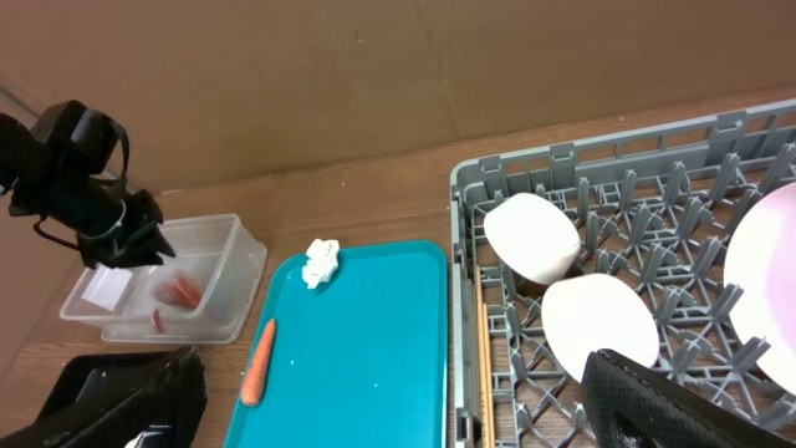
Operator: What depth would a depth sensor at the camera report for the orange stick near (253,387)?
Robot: ~56.6 centimeters
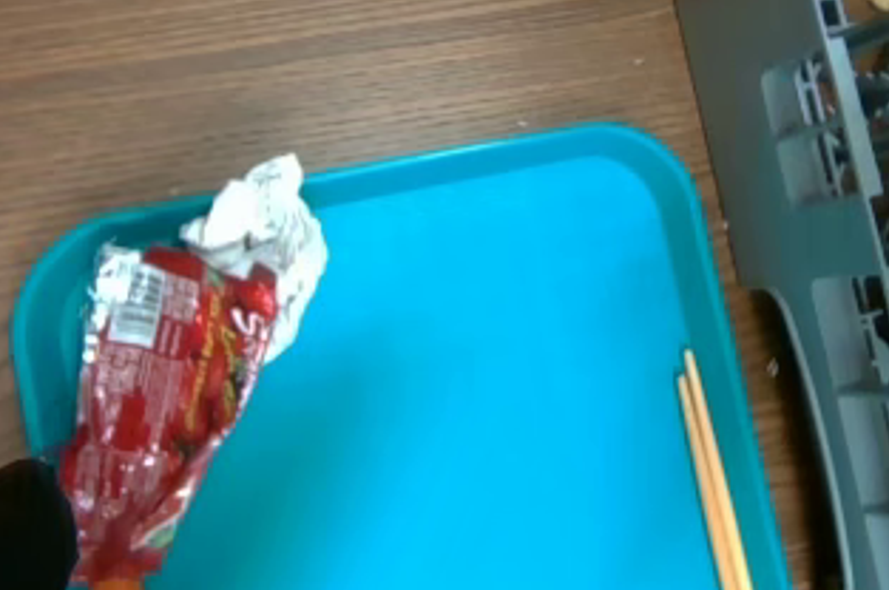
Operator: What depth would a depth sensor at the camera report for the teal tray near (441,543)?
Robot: ~40.5 centimeters
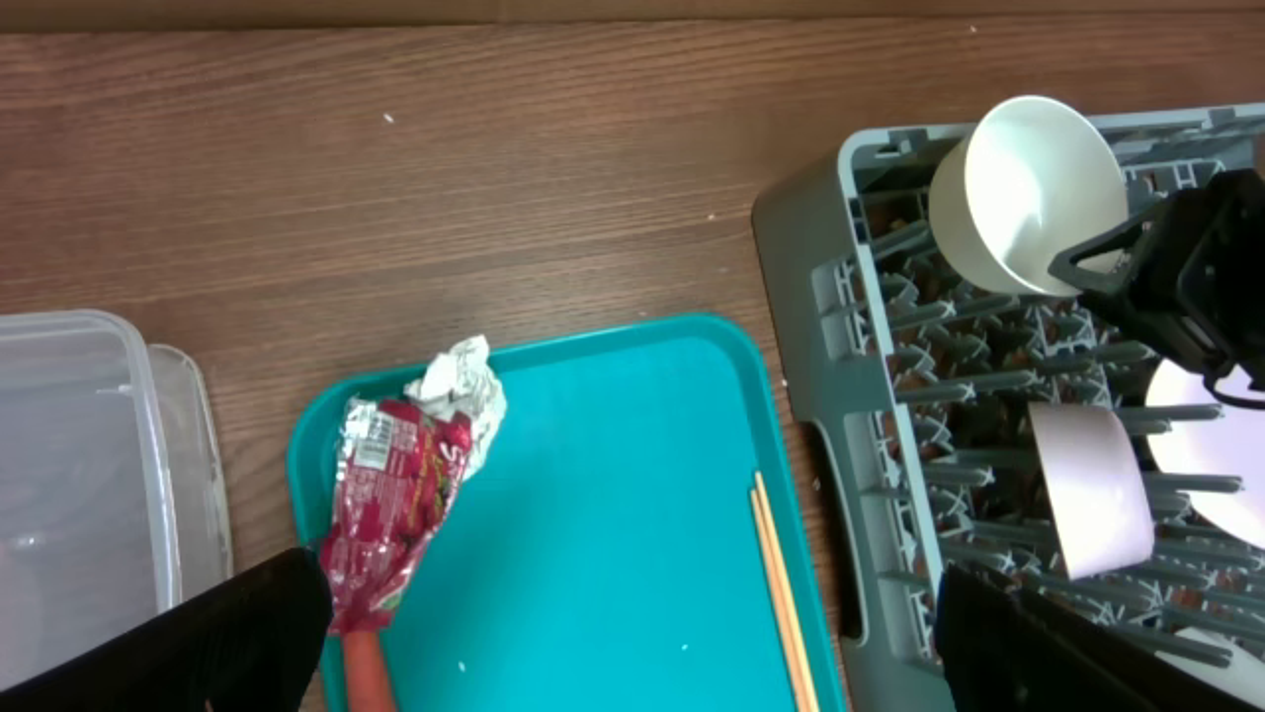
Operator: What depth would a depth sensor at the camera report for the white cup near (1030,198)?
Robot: ~40.6 centimeters
